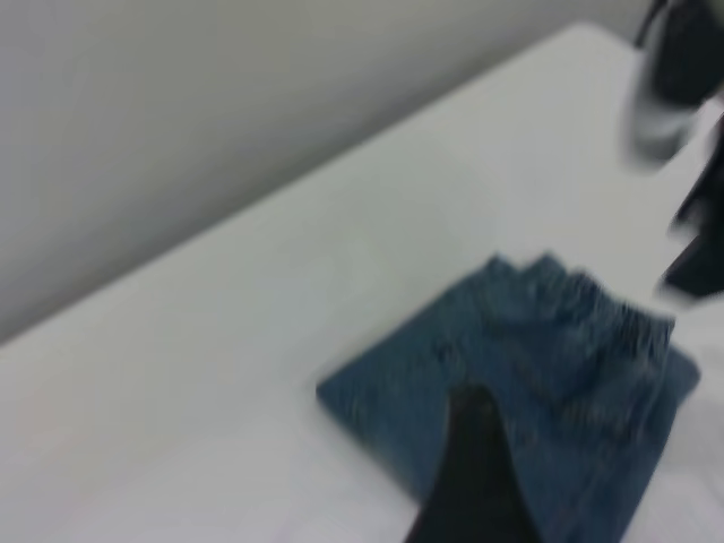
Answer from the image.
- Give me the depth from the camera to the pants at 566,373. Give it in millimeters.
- 606 millimeters.
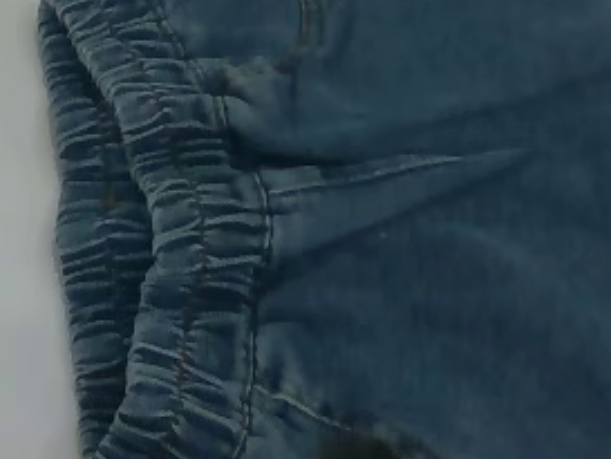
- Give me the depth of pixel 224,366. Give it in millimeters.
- 483 millimeters.
